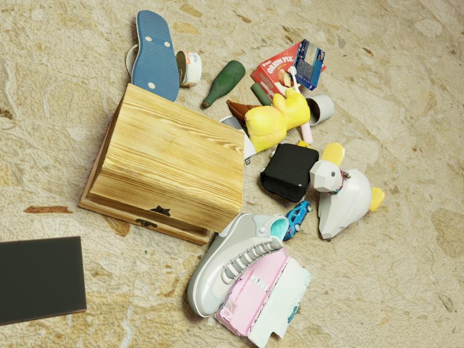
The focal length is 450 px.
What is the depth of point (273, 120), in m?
1.127
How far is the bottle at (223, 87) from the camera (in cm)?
117.0
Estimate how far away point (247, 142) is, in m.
1.083
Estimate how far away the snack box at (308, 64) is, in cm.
131.7
